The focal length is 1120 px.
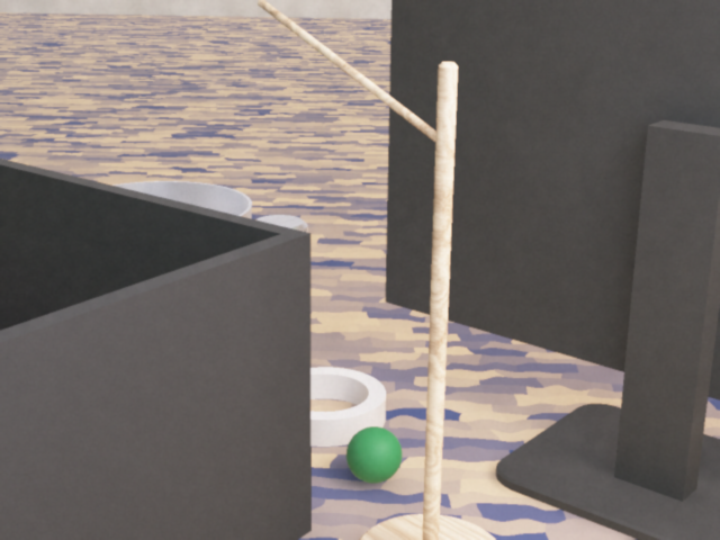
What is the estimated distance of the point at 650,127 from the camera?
761 millimetres

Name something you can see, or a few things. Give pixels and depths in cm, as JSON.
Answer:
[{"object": "ball", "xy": [374, 455], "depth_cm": 83.4}]

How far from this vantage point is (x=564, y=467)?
863 mm

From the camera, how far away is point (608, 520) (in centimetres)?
79.6

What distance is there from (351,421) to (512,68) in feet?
1.011

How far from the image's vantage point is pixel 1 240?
0.911 metres

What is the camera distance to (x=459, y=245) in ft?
3.027

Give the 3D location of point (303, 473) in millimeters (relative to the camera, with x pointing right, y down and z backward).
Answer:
(-39, 139, -769)

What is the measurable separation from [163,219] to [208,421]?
0.171 m

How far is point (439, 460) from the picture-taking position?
716 mm

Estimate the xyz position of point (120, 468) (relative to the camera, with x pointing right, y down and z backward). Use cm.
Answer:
(-13.4, 11.1, -62.7)

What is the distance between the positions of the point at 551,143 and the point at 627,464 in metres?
0.247

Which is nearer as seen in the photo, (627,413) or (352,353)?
(627,413)

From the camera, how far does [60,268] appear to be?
34.34 inches

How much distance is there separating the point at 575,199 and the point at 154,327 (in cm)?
36.2

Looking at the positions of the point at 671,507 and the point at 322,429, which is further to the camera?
the point at 322,429

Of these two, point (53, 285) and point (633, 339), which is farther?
point (53, 285)

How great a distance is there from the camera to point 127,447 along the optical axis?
2.058 feet
